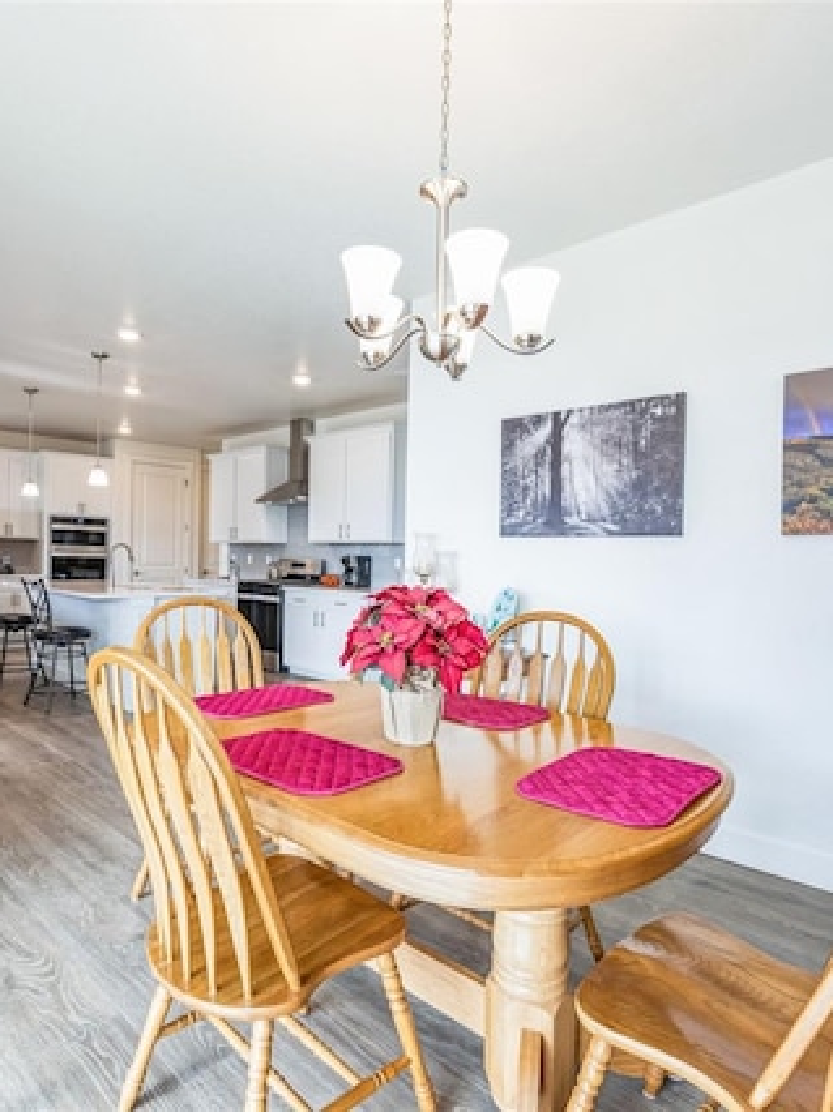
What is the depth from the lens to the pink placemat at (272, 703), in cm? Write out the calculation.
Edges: (200, 711), (322, 690)
Real span across the view ~ 35.1 cm
Span in the image = sqrt((322 - 200)**2 + (711 - 690)**2) = 124 px
Focal length ~ 670 px
Depth = focal length * real span / span in the image = 670 * 35.1 / 124 = 189.7 cm
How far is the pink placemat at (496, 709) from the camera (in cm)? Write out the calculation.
Edges: (443, 705), (546, 720)
Real span across the view ~ 28.2 cm
Span in the image = sqrt((546 - 443)**2 + (720 - 705)**2) = 104 px
Depth = focal length * real span / span in the image = 670 * 28.2 / 104 = 181.7 cm
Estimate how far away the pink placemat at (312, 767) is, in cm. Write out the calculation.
Edges: (223, 740), (377, 782)
Real span across the view ~ 32.5 cm
Span in the image = sqrt((377 - 223)**2 + (782 - 740)**2) = 160 px
Depth = focal length * real span / span in the image = 670 * 32.5 / 160 = 136.1 cm
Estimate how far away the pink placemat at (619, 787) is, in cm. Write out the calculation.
Edges: (517, 787), (722, 776)
Real span across the view ~ 39.0 cm
Span in the image = sqrt((722 - 517)**2 + (787 - 776)**2) = 205 px
Depth = focal length * real span / span in the image = 670 * 39.0 / 205 = 127.5 cm
